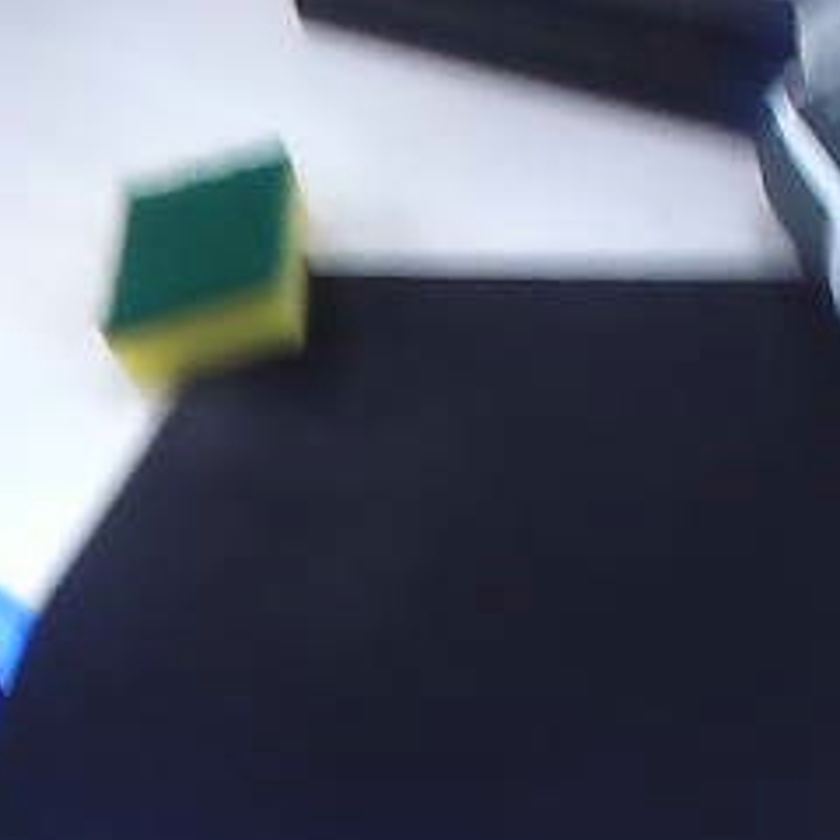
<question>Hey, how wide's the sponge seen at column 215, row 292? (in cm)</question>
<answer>7.3 centimeters, roughly.</answer>
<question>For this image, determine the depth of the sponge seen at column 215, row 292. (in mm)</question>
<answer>Approximately 575 millimeters.</answer>
